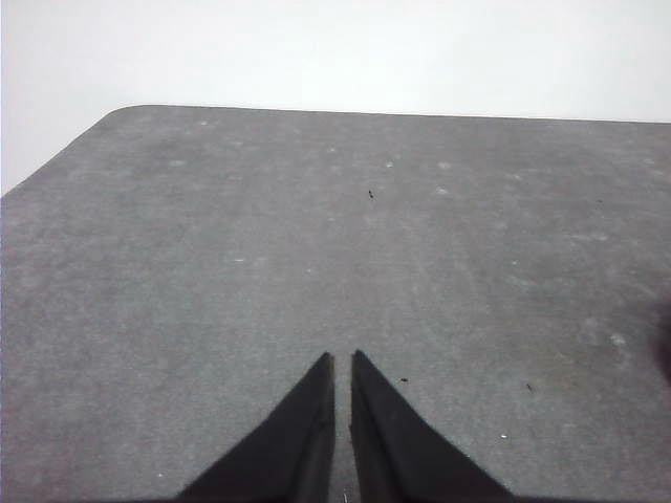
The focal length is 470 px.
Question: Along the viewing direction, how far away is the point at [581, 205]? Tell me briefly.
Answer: 0.483 m or so.

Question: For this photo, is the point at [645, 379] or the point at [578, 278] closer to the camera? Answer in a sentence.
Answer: Pretty sure it's the point at [645, 379].

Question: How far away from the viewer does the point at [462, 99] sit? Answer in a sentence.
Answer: I'd say 0.709 m.

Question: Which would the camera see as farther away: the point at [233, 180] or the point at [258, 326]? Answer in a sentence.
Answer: I'd go with the point at [233, 180].

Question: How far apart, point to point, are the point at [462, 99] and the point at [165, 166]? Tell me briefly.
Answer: Around 0.438 m, point to point.

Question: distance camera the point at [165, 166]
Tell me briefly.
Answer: Looks like 0.518 m.

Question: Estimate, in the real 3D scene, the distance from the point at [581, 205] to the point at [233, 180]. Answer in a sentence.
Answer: I'd say 0.356 m.

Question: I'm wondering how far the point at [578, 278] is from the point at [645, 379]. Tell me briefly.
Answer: Around 0.104 m.

